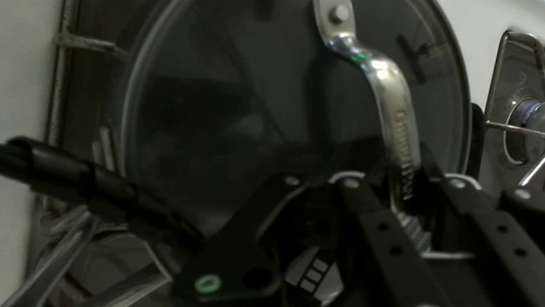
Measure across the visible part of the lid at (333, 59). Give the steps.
Actual size ≈ 15.6 cm
Endpoints: (121, 112), (450, 30)
Size in pixels = √((450 - 121)² + (112 - 30)²) = 339 px
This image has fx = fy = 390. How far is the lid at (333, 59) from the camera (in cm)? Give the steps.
Distance = focal length · actual size / size in pixels = 390 · 15.6 / 339 = 17.9 cm
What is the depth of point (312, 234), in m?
0.106
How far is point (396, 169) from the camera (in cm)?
14.1
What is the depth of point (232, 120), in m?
0.166
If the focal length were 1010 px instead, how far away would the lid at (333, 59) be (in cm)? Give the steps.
Distance = focal length · actual size / size in pixels = 1010 · 15.6 / 339 = 46.5 cm
